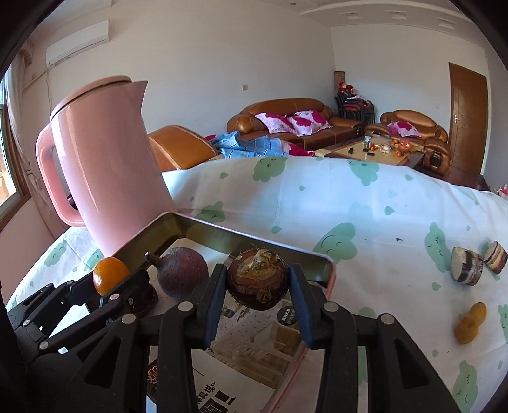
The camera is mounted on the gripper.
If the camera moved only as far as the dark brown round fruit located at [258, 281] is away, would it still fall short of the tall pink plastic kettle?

yes

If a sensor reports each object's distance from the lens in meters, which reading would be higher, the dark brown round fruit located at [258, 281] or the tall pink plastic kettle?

the tall pink plastic kettle

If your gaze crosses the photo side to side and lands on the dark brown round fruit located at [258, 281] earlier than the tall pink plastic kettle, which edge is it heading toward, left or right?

left

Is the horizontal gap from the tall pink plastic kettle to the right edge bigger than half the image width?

yes

